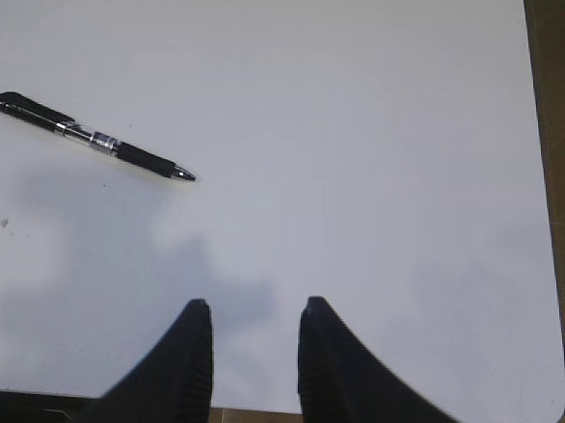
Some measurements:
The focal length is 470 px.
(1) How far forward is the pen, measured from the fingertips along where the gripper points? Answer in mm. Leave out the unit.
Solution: 216
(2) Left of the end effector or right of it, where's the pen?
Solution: left
